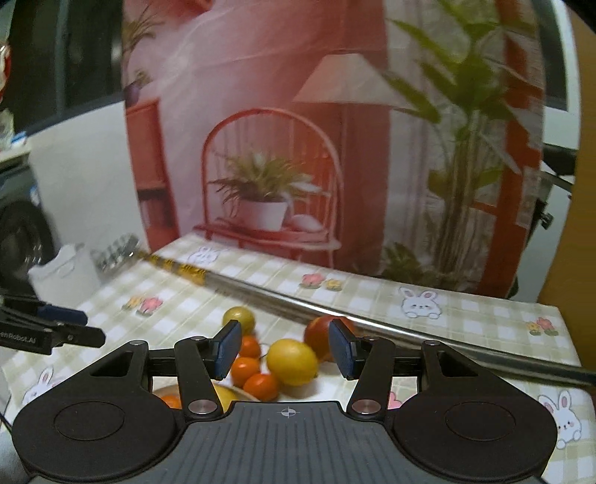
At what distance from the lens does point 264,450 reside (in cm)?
4.4

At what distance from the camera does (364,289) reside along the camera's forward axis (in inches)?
19.69

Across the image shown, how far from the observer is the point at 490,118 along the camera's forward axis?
0.439 metres

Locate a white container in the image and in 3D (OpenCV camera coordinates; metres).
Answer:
(63, 271), at (-1.013, 0.047, 0.962)

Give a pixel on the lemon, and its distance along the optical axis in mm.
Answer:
(292, 361), 304 mm

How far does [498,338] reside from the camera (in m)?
0.343

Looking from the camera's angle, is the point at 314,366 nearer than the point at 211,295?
Yes

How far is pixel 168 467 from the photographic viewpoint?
0.120 feet

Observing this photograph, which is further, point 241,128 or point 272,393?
point 241,128

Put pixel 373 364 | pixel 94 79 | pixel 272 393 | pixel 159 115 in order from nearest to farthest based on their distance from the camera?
pixel 373 364
pixel 272 393
pixel 159 115
pixel 94 79

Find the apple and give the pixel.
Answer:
(320,335)

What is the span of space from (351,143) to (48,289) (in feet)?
4.261

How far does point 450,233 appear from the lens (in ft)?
1.984

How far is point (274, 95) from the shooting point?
0.604m

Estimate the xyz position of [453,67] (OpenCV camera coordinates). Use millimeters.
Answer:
(366, -426, 418)

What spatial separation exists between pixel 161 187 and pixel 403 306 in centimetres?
82.7

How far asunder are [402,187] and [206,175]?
0.553 meters

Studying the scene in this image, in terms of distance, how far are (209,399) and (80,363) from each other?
45.3 centimetres

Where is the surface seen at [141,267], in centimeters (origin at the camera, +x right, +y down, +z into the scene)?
(-34.6, 1.5, 60.0)

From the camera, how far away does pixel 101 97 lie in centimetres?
108.1
